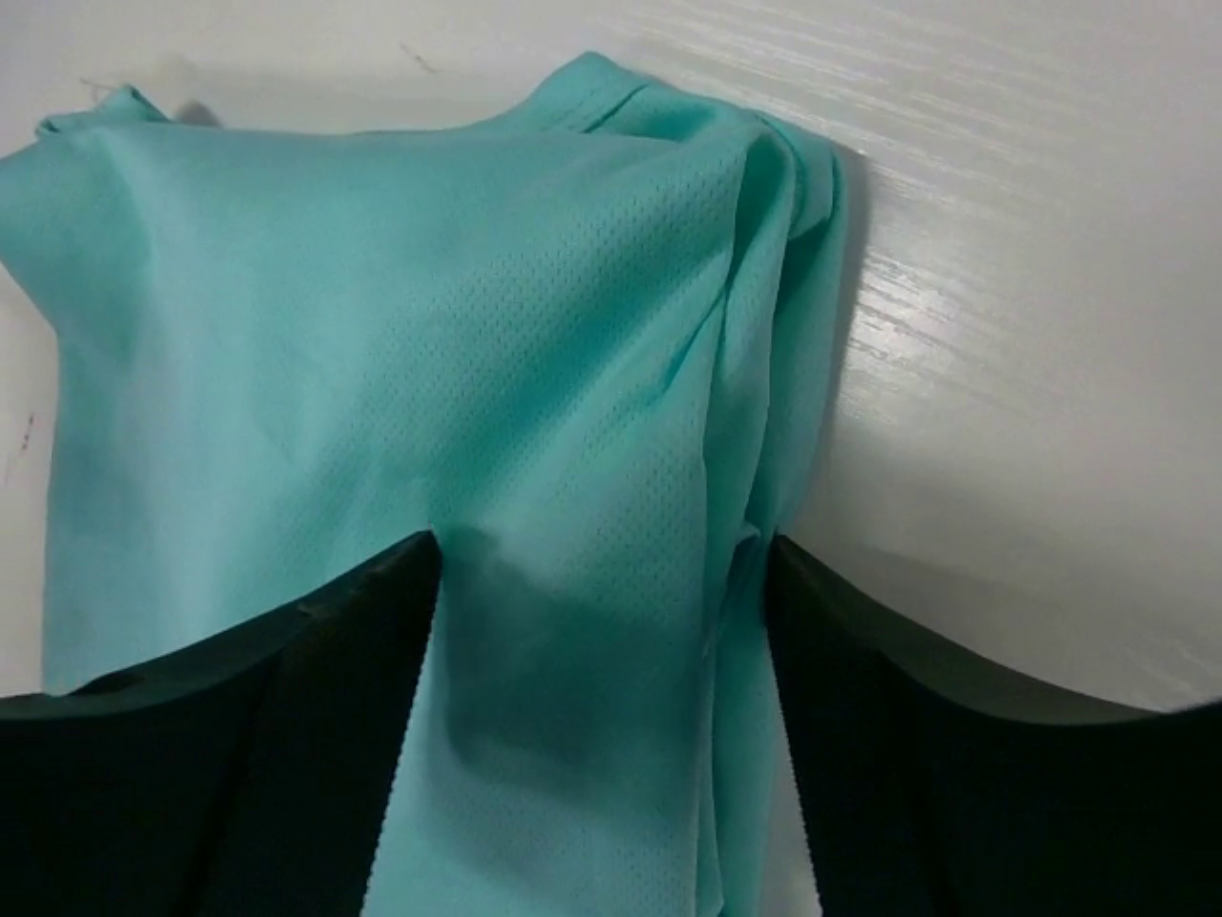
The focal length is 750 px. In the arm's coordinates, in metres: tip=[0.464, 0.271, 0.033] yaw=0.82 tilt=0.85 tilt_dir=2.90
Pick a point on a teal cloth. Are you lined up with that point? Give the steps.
Teal cloth: pixel (384, 323)
Going straight down, the gripper lands at: (598, 549)
Error right in the image ≈ -0.027 m
Error up in the image ≈ 0.044 m
Image right, in the arm's axes = (cos(yaw), sin(yaw)) = (cos(0.82), sin(0.82)) = (0.682, 0.731)
Image up, in the arm's axes = (-sin(yaw), cos(yaw)) = (-0.731, 0.682)
Move = error right · image right + error up · image up = -0.027 · (0.682, 0.731) + 0.044 · (-0.731, 0.682) = (-0.051, 0.010) m
New position = tip + move = (0.464, 0.271) + (-0.051, 0.010) = (0.413, 0.281) m
Length of the move = √((-0.051)² + 0.010²) = 0.052 m
Lined up (within 0.02 m)? 0.052 ≥ 0.02, so no
